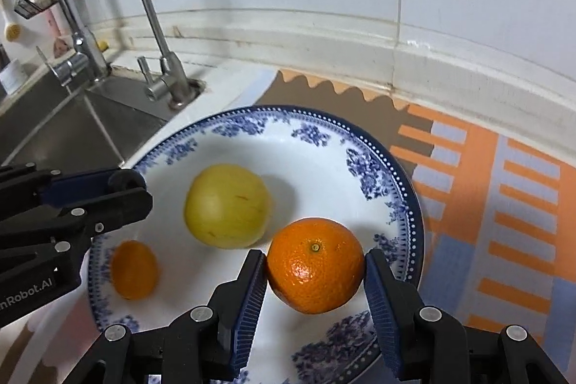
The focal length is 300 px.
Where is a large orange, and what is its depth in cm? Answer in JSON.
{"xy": [315, 265], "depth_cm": 10.0}
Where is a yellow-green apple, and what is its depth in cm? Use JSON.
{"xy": [227, 206], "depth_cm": 14.3}
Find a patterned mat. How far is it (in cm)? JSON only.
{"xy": [529, 211], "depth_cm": 16.7}
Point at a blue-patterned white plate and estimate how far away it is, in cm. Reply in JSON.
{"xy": [374, 177], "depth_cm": 18.6}
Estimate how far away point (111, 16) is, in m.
0.428
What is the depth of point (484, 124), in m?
0.227
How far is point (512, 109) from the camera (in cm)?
21.1
